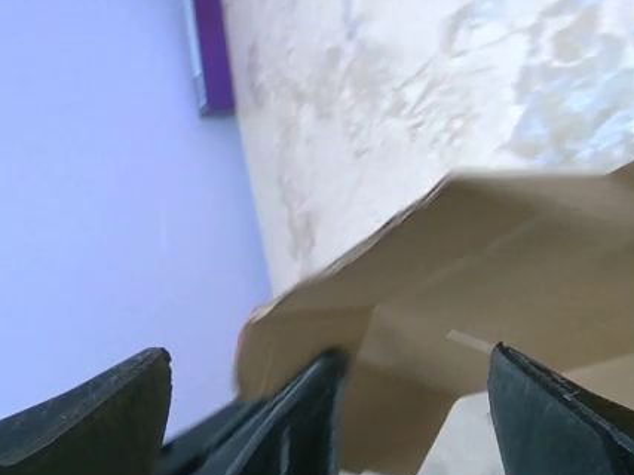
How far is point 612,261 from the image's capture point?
0.185m

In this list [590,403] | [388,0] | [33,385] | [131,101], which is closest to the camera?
[590,403]

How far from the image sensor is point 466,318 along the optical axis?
21.9cm

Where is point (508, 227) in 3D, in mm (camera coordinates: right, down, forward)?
(57, -3, 173)

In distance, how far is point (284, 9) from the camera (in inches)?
23.33

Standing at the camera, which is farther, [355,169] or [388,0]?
[355,169]

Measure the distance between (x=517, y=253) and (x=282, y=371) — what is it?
96 millimetres

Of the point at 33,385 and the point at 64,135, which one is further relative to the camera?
the point at 64,135

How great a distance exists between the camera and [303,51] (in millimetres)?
562

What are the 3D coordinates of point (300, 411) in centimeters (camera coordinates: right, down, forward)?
(-0.6, 6.8, 22.2)

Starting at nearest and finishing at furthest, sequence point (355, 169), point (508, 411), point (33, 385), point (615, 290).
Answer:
point (508, 411), point (615, 290), point (355, 169), point (33, 385)

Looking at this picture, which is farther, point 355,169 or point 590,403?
point 355,169

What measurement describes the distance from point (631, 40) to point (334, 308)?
0.548 ft

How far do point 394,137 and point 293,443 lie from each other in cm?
26.2

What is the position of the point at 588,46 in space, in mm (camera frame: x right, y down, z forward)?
(122, -85, 265)

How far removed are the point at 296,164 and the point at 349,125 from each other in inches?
5.25

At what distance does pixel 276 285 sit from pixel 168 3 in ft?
1.394

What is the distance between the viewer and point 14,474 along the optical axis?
0.076m

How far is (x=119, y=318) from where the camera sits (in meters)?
0.727

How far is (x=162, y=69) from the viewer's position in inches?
32.11

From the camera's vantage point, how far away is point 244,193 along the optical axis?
816mm

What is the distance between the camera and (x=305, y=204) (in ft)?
1.995

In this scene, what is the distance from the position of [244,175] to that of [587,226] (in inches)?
26.80
